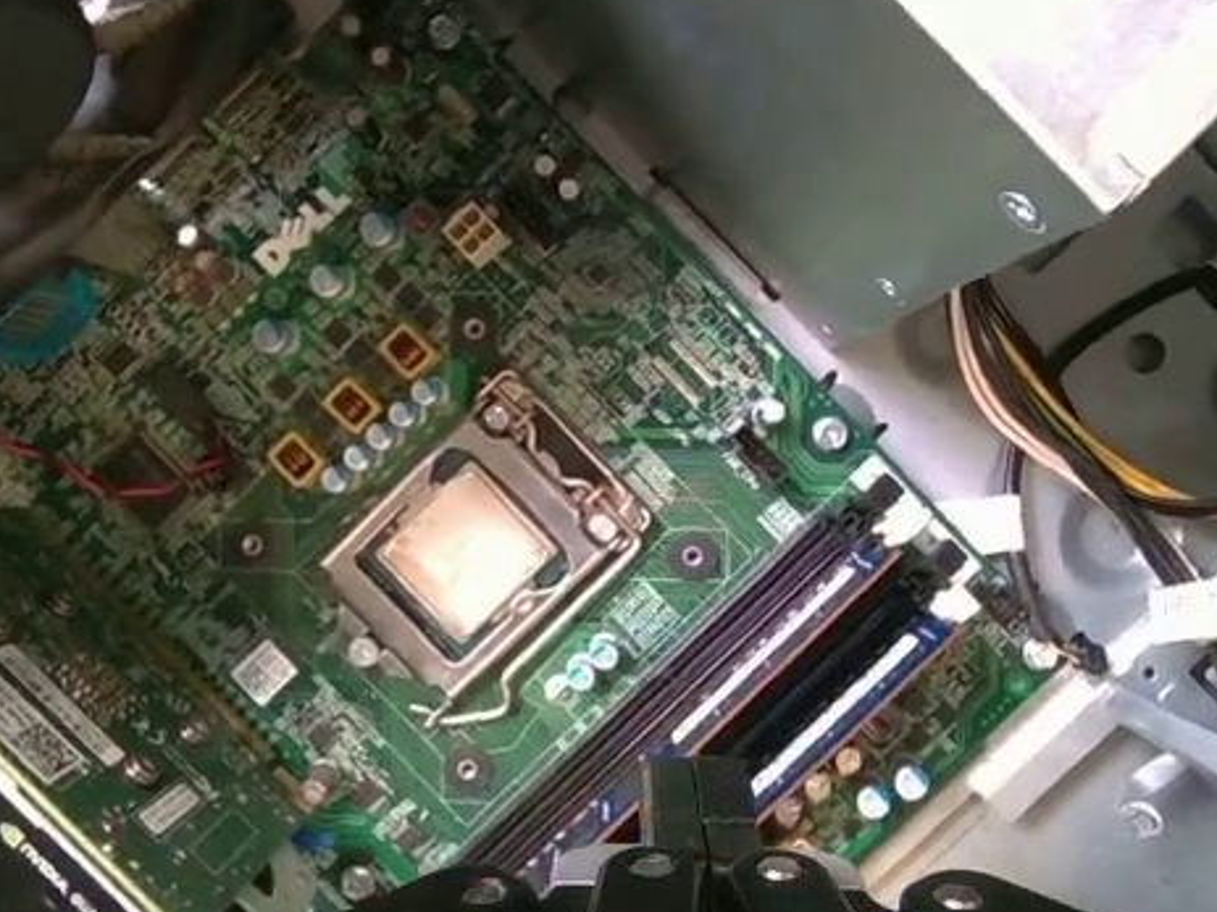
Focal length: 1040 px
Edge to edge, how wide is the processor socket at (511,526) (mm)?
67 millimeters
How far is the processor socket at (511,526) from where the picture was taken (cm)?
24.3 centimeters
